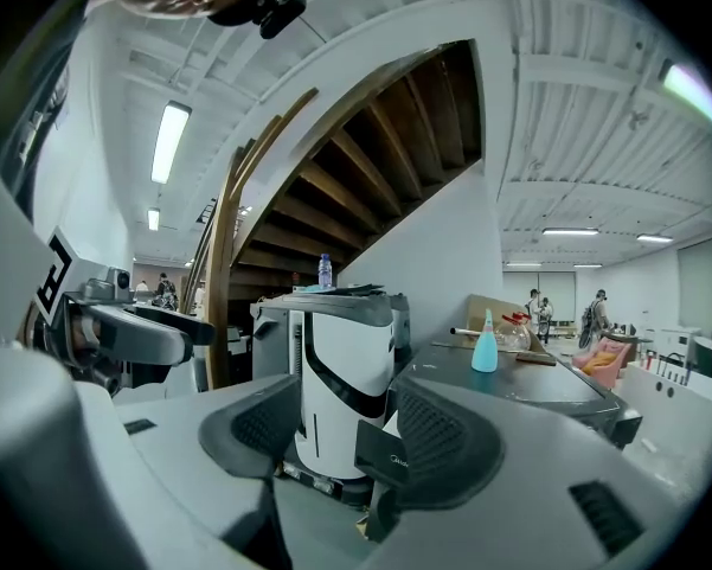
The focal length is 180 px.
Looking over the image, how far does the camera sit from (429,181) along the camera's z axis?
65.81 inches

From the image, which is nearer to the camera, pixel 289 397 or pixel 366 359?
pixel 289 397

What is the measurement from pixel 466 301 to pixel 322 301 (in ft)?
4.828

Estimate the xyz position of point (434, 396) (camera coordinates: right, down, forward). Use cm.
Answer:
(3.3, 4.6, 6.4)

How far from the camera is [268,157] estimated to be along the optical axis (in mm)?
1386

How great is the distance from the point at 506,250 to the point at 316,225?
4739 mm

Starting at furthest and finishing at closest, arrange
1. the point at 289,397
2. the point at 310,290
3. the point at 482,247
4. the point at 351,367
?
the point at 482,247, the point at 310,290, the point at 351,367, the point at 289,397

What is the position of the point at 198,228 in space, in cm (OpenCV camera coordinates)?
(-362.5, -133.9, 325.6)

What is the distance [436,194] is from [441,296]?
3.548 ft

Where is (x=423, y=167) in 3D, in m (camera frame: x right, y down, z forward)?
(0.632, -1.100, 1.464)

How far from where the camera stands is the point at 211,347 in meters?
1.136

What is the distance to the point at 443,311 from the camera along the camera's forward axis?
1665 mm

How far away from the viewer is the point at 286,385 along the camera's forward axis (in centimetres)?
7.9

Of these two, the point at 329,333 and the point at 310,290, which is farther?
the point at 310,290

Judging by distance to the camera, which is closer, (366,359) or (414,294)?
(366,359)

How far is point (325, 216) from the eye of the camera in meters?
1.507

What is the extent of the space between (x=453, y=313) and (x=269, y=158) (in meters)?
2.310

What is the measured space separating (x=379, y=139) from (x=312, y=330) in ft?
4.104

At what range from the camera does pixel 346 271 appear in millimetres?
2180

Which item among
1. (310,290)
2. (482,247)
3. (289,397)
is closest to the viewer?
(289,397)

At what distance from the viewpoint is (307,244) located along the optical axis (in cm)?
165.0

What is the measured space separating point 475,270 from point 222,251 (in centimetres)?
226.2

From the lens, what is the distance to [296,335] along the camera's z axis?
71.1 cm
